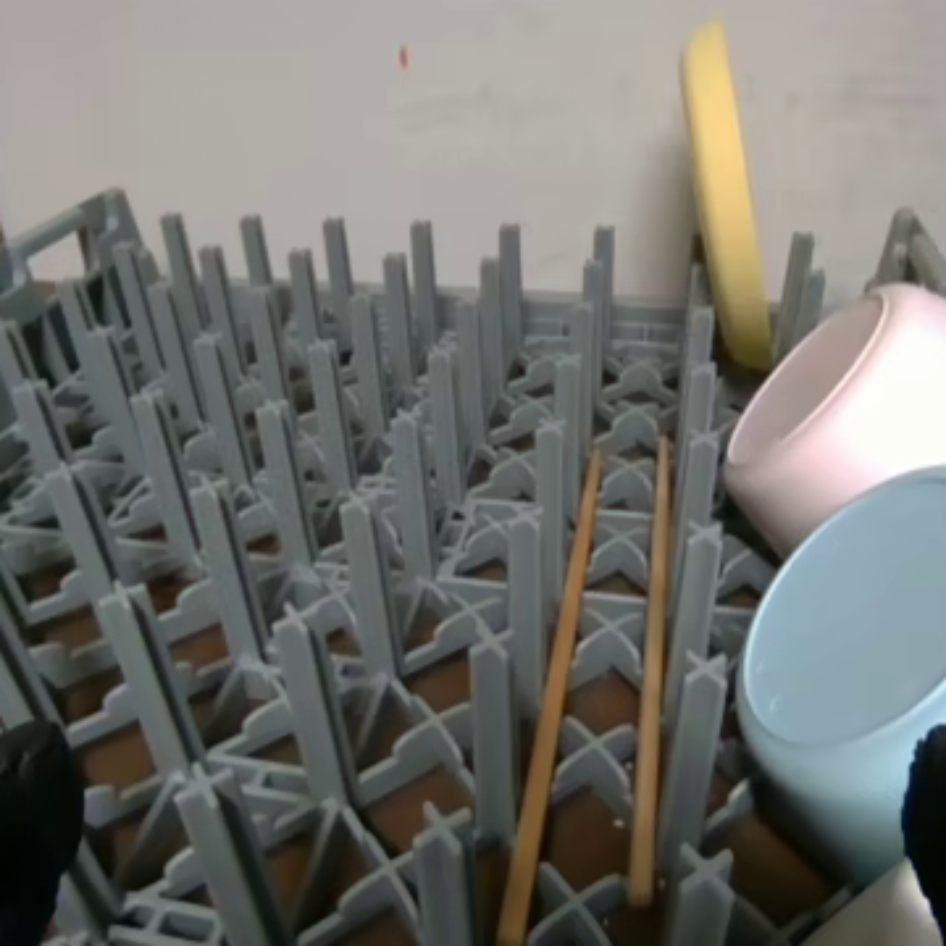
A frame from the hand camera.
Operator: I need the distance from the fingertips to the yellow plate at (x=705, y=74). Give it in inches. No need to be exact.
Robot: 15 in
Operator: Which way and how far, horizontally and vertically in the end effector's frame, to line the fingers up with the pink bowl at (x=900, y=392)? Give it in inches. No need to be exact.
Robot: right by 5 in, then down by 1 in
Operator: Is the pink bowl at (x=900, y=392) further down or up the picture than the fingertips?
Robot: up
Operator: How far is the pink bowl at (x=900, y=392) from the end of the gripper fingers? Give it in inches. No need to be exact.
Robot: 9 in
